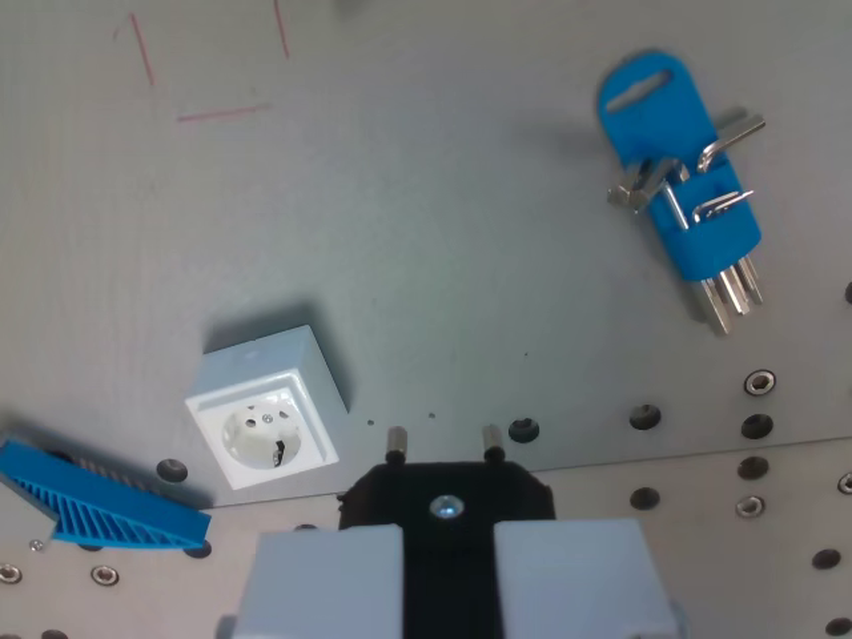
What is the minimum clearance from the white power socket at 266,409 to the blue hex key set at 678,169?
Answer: Around 16.8 centimetres
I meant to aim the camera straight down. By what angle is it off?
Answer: Around 28 deg
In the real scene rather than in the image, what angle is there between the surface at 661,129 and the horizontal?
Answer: Around 8 deg
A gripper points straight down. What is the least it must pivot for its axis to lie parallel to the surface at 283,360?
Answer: Around 3 deg
